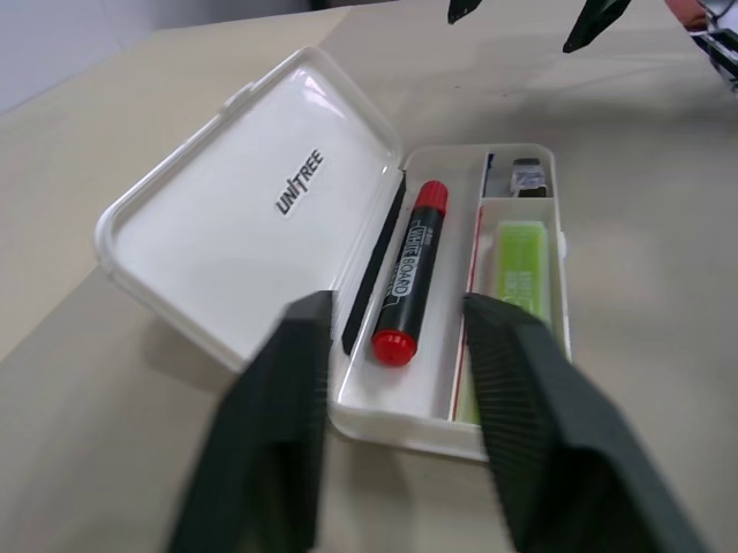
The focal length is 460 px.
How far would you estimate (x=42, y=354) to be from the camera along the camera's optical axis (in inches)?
9.01

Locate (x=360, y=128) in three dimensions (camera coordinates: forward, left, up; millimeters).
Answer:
(233, 4, 78)

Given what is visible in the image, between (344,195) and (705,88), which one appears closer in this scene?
(344,195)

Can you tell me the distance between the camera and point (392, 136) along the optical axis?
9.65 inches

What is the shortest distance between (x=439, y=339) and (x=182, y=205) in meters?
0.105

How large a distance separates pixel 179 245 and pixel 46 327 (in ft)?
0.533

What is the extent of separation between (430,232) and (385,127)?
7.2 cm

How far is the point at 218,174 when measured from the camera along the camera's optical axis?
0.157m

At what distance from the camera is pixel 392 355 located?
0.167m

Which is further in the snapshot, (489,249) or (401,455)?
(489,249)

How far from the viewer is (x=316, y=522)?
0.083m

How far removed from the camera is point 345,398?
0.166 m

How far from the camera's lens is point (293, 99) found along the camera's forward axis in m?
0.200

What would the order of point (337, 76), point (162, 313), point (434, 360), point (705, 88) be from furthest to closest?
1. point (705, 88)
2. point (337, 76)
3. point (434, 360)
4. point (162, 313)

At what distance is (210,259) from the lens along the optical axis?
0.144m

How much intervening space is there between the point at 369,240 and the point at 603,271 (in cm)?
10.2

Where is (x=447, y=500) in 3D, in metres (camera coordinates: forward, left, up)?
(0.139, -0.025, -0.068)

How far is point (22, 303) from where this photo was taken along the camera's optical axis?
0.267m

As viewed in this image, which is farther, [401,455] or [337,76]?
[337,76]

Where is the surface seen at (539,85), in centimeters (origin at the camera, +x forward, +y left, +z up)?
(34.0, -12.9, 14.7)

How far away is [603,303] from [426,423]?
0.306 feet

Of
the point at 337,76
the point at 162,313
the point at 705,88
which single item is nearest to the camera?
the point at 162,313

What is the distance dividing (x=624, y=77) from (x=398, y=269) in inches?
10.27
